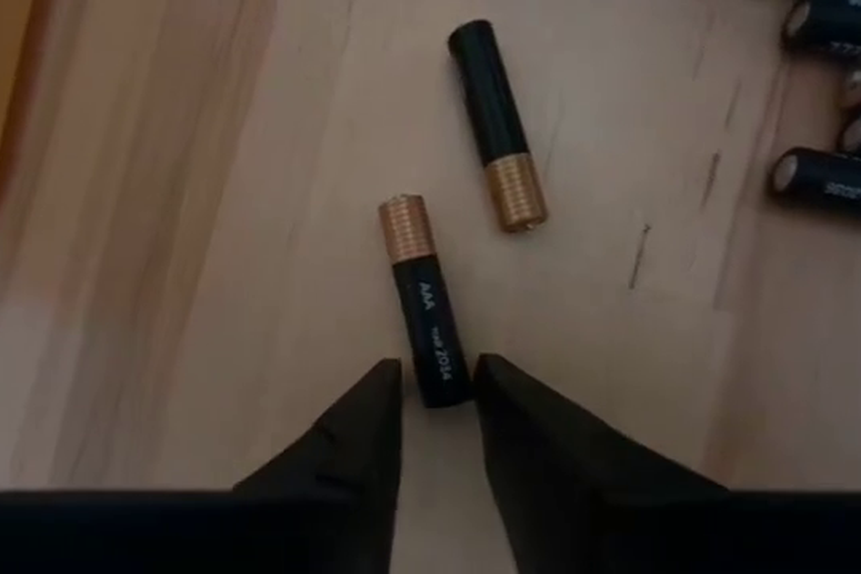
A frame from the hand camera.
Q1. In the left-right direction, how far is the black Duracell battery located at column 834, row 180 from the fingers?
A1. Right by 2.7 inches.

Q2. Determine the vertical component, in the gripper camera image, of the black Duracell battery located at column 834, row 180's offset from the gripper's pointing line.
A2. Up by 1.7 inches.

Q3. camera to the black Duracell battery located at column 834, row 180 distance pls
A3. Approximately 3.5 inches.

